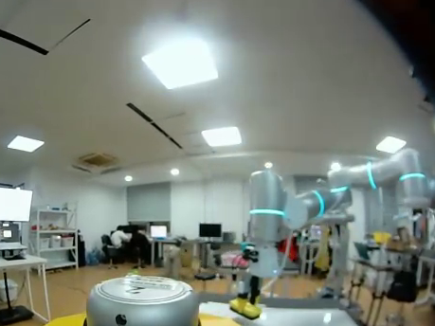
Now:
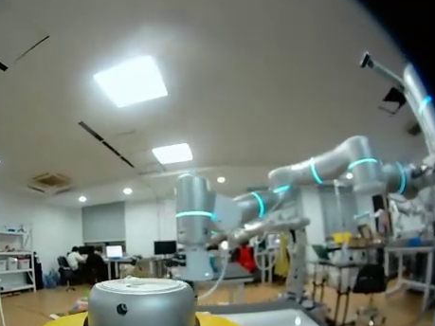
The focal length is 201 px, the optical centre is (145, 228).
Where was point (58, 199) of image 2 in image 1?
[103, 178]
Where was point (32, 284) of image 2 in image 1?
[75, 262]
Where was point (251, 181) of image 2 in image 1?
[300, 168]
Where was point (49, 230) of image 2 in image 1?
[94, 209]
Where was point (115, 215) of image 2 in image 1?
[160, 195]
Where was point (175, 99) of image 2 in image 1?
[227, 85]
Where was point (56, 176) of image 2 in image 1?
[102, 156]
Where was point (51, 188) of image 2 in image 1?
[97, 167]
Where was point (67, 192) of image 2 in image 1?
[113, 172]
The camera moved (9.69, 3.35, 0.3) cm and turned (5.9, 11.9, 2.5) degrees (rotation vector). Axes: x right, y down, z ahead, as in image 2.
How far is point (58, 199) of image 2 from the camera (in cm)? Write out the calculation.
Match in image 1: (103, 178)
Lens distortion: too large to triangulate
Depth: about 522.9 cm
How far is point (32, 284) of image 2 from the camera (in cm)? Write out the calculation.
Match in image 1: (75, 262)
Lens distortion: too large to triangulate
Depth: about 437.2 cm
